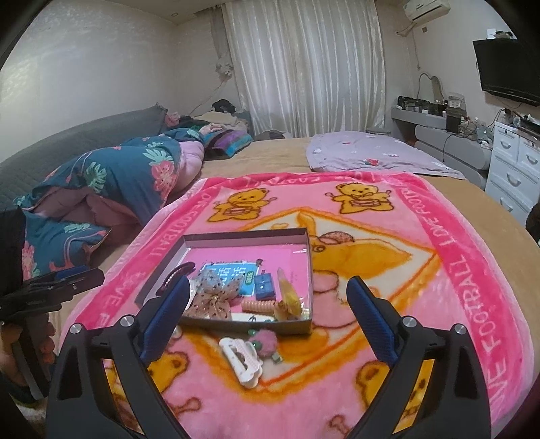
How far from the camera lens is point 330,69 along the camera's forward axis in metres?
2.05

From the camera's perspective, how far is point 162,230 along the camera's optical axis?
1.940 feet

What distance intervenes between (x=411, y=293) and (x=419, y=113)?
2390 millimetres

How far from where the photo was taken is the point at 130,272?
0.43 metres

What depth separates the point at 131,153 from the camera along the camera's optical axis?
56.5cm

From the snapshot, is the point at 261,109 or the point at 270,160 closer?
the point at 270,160

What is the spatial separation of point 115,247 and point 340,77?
288.1cm

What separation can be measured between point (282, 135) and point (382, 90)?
157.4cm

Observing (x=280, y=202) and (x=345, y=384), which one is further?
(x=280, y=202)

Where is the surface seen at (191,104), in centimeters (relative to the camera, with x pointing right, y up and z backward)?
(-109.7, 168.5, -247.0)

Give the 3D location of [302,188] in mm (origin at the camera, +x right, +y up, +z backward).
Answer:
(119, 113, -694)

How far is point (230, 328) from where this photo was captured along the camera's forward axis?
10.45 inches

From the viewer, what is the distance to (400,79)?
1.92 m

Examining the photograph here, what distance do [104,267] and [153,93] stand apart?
2.24 m

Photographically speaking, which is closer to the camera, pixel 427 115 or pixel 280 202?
pixel 280 202

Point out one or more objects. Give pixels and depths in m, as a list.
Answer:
- loose white clip (241, 363): 0.209 m

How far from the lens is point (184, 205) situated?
2.268 ft

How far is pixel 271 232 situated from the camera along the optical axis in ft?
1.47
